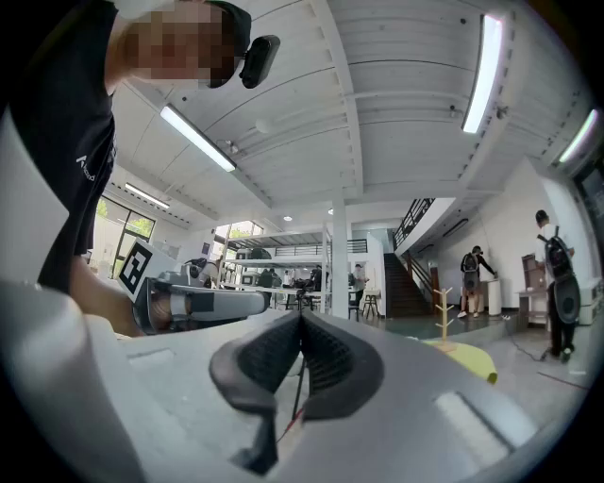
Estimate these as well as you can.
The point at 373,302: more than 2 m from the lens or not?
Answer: Yes
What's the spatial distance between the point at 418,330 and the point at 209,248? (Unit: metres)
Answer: 7.74 m
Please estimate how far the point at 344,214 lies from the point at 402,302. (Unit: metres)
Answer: 3.70 m
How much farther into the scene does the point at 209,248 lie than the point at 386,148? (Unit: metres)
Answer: 4.01 m
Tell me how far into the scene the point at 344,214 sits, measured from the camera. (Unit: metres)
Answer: 2.59 m
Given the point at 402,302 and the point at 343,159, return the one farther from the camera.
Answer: The point at 402,302
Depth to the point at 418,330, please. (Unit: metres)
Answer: 2.26 m
